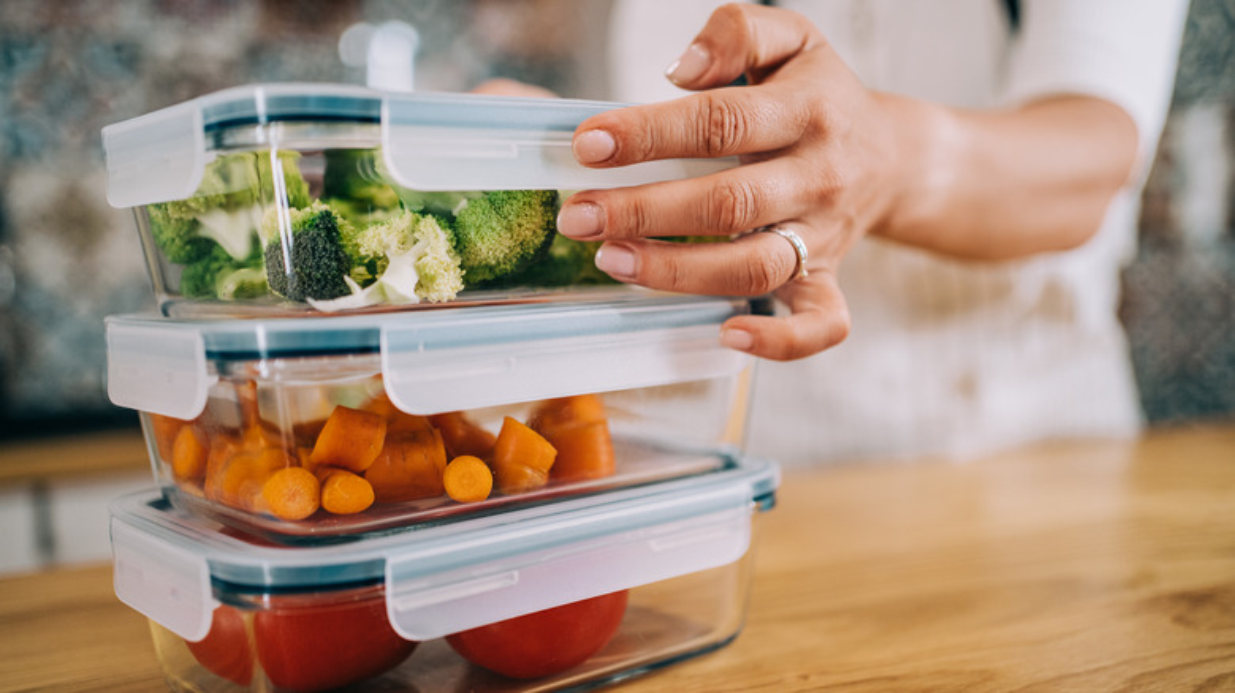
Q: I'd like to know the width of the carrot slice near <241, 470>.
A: about 2.7 cm
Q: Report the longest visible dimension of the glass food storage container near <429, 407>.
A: about 18.8 cm
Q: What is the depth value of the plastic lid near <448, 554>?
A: about 36.6 cm
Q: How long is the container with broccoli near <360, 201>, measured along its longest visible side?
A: about 17.9 cm
